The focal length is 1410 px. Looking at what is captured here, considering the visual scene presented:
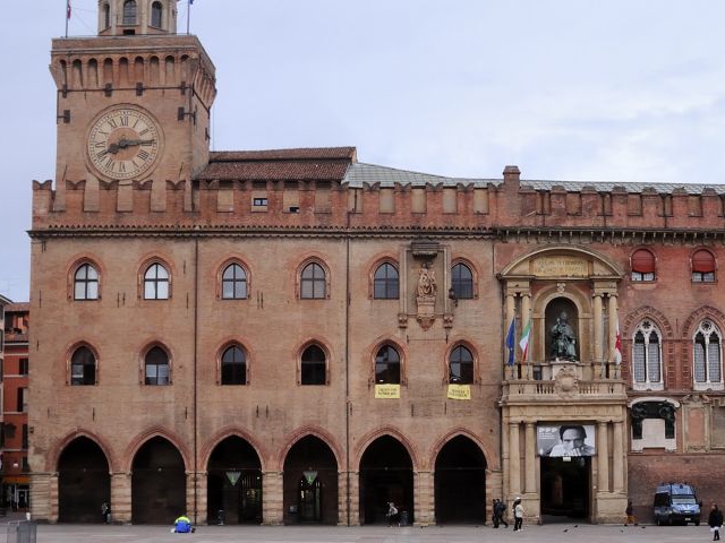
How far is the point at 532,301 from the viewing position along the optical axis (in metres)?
51.5

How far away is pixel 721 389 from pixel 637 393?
3.24 meters

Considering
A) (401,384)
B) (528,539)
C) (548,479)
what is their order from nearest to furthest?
1. (528,539)
2. (401,384)
3. (548,479)

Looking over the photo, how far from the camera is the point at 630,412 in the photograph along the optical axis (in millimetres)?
51037

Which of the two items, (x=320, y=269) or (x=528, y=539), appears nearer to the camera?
(x=528, y=539)

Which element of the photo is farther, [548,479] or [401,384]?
[548,479]

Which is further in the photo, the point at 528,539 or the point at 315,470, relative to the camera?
the point at 315,470

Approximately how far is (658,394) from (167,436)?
58.7ft

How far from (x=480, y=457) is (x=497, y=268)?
24.2 feet

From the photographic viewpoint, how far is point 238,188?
52043 mm

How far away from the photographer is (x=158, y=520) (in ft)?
170

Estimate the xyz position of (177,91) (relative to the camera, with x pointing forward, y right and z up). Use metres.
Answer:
(53.88, -6.96, 6.82)

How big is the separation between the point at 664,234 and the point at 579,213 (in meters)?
3.29

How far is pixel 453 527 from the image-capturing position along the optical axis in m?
48.9

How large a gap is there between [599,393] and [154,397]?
15923mm

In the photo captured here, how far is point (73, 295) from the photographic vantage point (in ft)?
170

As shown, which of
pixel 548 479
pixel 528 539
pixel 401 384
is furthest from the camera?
pixel 548 479

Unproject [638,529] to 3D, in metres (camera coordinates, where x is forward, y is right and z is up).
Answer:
(45.31, 8.98, -8.45)

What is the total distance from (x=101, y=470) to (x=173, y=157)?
11.9m

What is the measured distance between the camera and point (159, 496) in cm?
5207

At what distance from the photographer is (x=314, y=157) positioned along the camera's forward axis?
58852mm

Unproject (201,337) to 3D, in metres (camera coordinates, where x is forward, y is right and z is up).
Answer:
(51.27, -5.78, -2.38)

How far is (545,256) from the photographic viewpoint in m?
51.6
